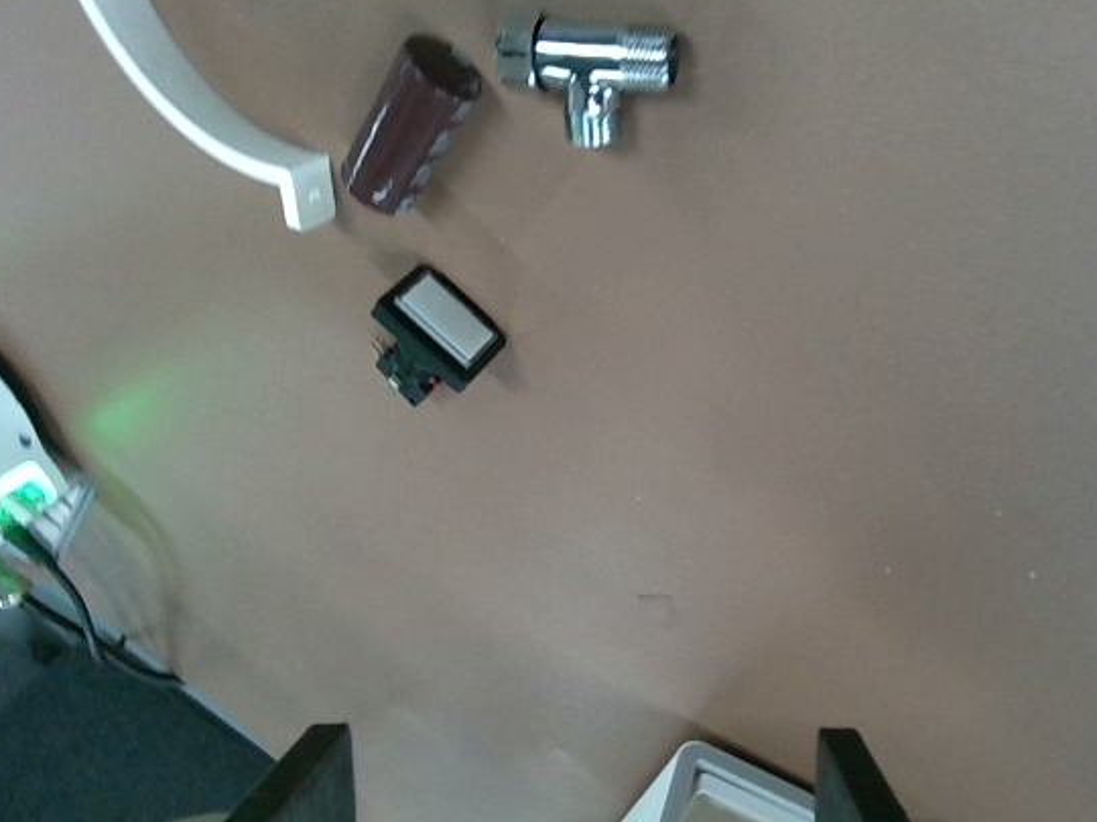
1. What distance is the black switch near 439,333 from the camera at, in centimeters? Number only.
32.8
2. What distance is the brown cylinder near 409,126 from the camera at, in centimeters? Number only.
27.8
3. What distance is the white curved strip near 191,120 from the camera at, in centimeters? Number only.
31.1
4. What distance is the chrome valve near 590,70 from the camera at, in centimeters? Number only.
25.2
